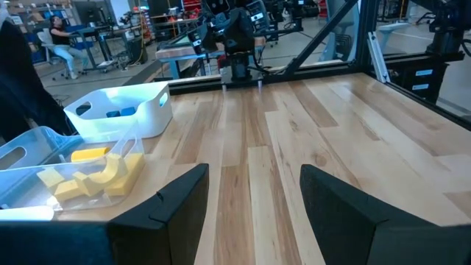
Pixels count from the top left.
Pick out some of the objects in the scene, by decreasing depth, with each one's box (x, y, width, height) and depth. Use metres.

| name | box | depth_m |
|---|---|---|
| office chair | [37, 29, 33, 51] | 3.682 |
| black box | [392, 63, 57, 41] | 0.734 |
| blue block | [106, 111, 15, 7] | 0.570 |
| blue block | [121, 107, 15, 9] | 0.569 |
| white plastic bin | [64, 82, 108, 56] | 0.473 |
| yellow block | [71, 147, 39, 15] | 0.416 |
| yellow block | [105, 153, 40, 44] | 0.393 |
| yellow block | [88, 153, 39, 33] | 0.329 |
| yellow block | [54, 180, 29, 22] | 0.324 |
| yellow block | [73, 172, 31, 25] | 0.323 |
| clear plastic bin | [0, 126, 145, 85] | 0.315 |
| yellow block | [37, 167, 28, 27] | 0.313 |

